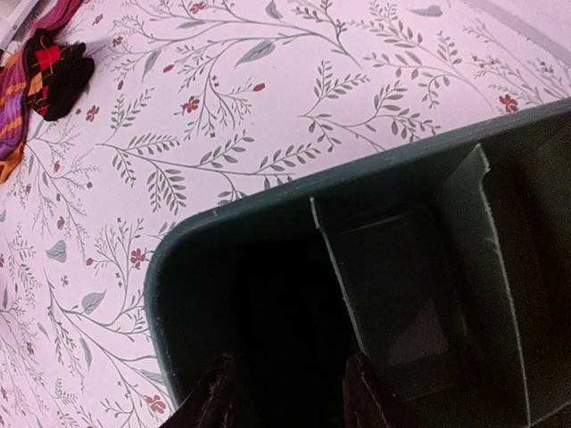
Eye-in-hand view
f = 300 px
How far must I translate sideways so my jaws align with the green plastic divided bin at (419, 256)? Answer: right: 2.7 inches
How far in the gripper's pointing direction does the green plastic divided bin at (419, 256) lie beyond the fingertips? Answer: 2.5 inches
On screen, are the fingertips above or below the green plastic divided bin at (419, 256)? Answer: below
